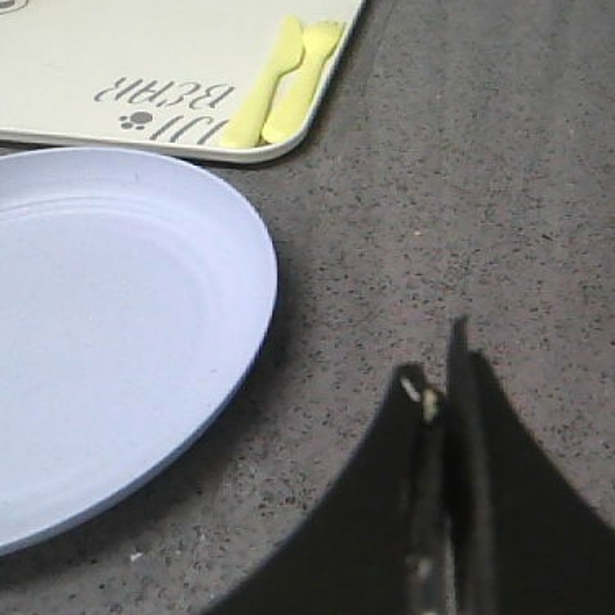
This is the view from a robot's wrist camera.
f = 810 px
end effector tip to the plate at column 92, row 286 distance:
12.5 inches.
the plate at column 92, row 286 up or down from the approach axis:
Down.
